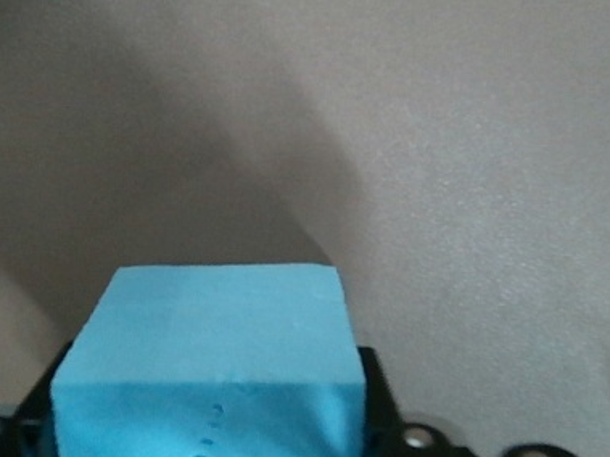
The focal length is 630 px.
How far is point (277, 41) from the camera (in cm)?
16.1
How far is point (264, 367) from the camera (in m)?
0.123
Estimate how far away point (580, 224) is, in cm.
17.2
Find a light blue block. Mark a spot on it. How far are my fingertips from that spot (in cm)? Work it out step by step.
Where the fingertips would meet: pixel (220, 393), depth ≈ 16.4 cm
Light blue block: pixel (210, 388), depth ≈ 11.9 cm
Forward = object depth - fingertip depth = 11.9 - 16.4 = -4.5 cm
Right of the fingertips ≈ 0.1 cm
Down from the fingertips ≈ -1.8 cm
Distance = √(forward² + right² + down²) = √((-4.5)² + 0.1² + (-1.8)²) = 4.8 cm
